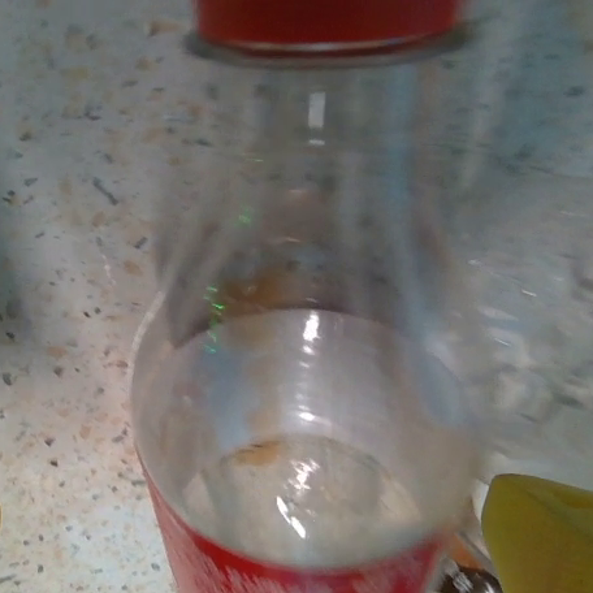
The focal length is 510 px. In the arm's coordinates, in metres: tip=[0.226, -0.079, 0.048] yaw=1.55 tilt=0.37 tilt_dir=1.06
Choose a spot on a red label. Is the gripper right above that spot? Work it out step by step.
Red label: pixel (226, 588)
Spot straight below the gripper: (238, 497)
Gap right in the picture ≈ -0.007 m
Gap up in the picture ≈ -0.001 m
Picture right, in the arm's axes = (cos(yaw), sin(yaw)) = (cos(1.55), sin(1.55)) = (0.021, 1.000)
Picture up, in the arm's axes = (-sin(yaw), cos(yaw)) = (-1.000, 0.021)
Move = gap right × picture right + gap up × picture up = -0.007 × (0.021, 1.000) + (-0.001) × (-1.000, 0.021) = (0.001, -0.007) m
New position = tip + move = (0.226, -0.079) + (0.001, -0.007) = (0.227, -0.086) m
Distance to move = √(0.001² + (-0.007)²) = 0.007 m
Lined up (within 0.02 m)? 0.007 < 0.02, so yes
